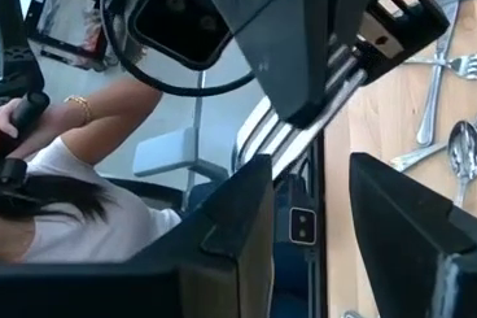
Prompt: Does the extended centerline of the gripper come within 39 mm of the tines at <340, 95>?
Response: Yep.

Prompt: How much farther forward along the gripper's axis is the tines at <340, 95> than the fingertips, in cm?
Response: 1.1 cm.

